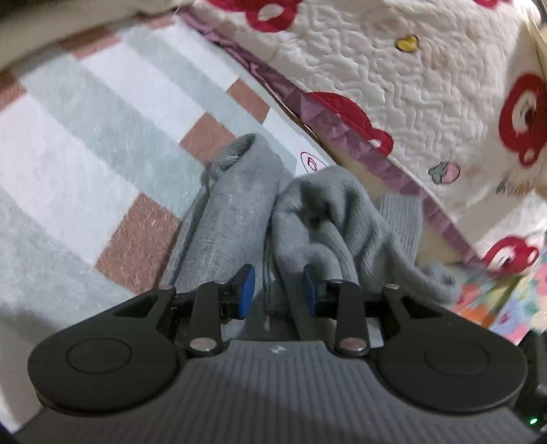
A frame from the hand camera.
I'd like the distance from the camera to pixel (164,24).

26.0cm.

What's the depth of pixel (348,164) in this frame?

49.4cm.

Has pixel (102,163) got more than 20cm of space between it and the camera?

No.

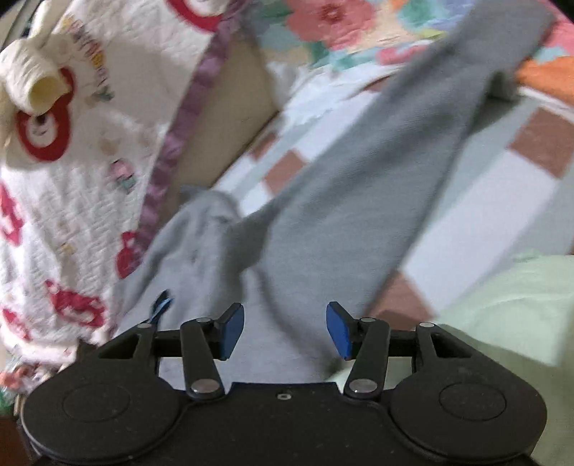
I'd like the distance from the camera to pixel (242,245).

30.3cm.

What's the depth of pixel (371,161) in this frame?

23.6cm.

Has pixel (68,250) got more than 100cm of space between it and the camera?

No.

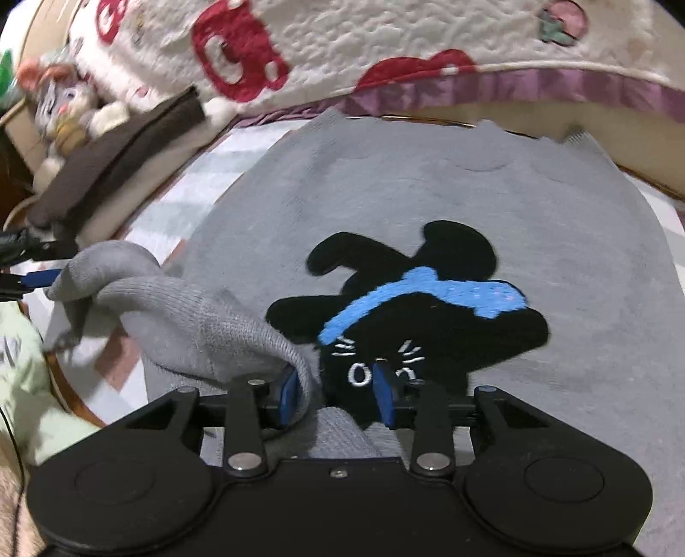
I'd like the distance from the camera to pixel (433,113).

35.6cm.

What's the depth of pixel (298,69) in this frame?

41.2cm.

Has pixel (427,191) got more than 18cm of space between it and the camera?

Yes.

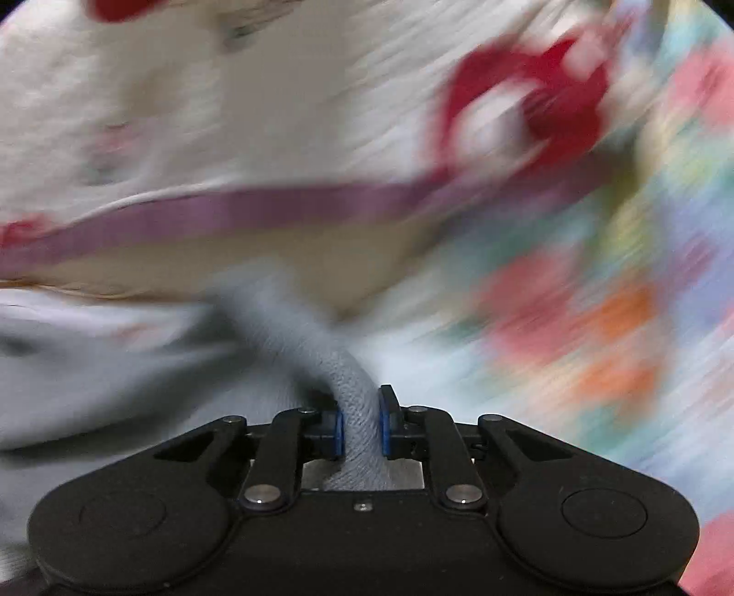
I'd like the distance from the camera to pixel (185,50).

21.7cm.

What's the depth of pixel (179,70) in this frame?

22.9cm.

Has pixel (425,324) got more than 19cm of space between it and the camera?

Yes.

